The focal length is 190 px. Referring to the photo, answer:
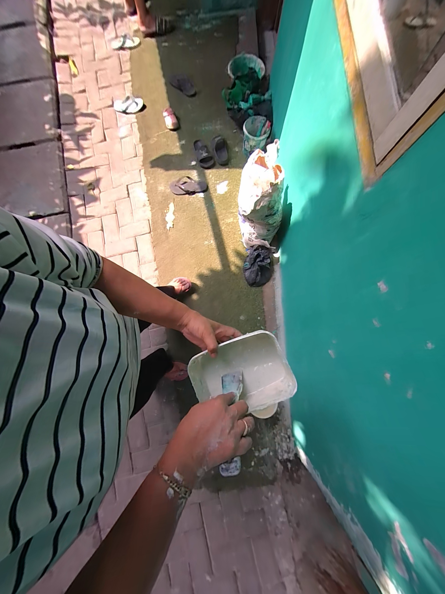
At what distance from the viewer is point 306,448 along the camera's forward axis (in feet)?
2.761

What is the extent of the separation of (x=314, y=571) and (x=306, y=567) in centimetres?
4.1

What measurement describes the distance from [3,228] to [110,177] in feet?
5.611

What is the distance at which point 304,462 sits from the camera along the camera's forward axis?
0.875 meters

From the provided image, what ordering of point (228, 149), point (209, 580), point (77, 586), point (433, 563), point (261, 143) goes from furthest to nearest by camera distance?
point (228, 149)
point (261, 143)
point (209, 580)
point (433, 563)
point (77, 586)

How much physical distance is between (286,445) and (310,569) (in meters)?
0.568

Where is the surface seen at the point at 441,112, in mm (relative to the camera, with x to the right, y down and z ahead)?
(360, -303, 315)

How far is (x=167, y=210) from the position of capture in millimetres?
1342

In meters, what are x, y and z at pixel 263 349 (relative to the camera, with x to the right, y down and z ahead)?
(0.097, 0.124, 0.454)

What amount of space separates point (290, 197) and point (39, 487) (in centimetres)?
125.4

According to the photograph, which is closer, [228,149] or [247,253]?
[247,253]

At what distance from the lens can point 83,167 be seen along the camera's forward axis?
1.596 m

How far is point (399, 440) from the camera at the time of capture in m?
0.460

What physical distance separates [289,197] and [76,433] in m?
1.216

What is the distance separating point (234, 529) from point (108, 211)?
2.118m

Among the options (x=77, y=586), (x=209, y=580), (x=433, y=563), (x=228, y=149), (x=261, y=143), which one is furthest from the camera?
(x=228, y=149)

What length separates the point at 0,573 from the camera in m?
0.138

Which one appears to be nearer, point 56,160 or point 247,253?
point 247,253

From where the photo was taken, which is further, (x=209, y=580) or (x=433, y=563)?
(x=209, y=580)

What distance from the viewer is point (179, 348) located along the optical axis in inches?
45.12

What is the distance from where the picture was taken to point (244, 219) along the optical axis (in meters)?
1.076

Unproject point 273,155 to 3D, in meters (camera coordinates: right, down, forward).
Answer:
(0.222, -0.618, 0.840)

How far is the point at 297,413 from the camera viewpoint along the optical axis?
0.932 metres
